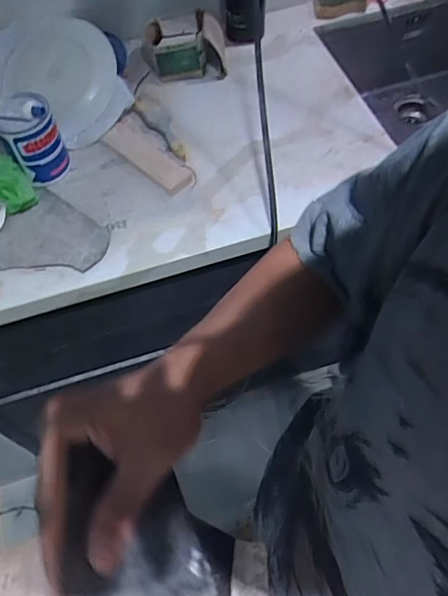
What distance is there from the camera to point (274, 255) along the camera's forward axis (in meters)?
0.428

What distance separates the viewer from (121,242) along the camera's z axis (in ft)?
2.673

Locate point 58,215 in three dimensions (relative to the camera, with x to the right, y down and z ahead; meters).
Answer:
(-0.287, -0.142, 0.847)

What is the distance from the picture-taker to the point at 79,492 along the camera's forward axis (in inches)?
9.95

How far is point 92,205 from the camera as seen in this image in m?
0.847

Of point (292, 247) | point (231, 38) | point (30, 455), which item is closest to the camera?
point (292, 247)

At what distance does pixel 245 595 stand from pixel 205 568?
34 millimetres

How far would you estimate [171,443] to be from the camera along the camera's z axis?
11.37 inches

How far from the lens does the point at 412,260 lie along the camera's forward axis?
11.49 inches

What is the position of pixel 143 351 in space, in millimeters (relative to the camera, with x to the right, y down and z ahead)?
(-178, 120, 1078)

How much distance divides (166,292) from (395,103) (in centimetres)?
83.9

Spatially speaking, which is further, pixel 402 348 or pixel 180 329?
pixel 180 329

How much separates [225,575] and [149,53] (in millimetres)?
952

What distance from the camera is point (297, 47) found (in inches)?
41.45

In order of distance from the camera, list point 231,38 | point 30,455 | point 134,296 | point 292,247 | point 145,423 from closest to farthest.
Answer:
point 145,423 < point 292,247 < point 134,296 < point 231,38 < point 30,455

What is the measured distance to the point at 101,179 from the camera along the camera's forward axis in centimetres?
87.1

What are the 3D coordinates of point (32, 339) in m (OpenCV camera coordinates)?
(-0.351, 0.076, 0.886)

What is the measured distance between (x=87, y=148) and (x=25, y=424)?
0.682 m

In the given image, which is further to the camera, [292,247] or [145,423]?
[292,247]

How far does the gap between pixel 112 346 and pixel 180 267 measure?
29.7cm

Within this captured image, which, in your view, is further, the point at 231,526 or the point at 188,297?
the point at 231,526

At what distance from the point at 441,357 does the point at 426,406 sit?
1.15 inches

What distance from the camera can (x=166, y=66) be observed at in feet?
3.210
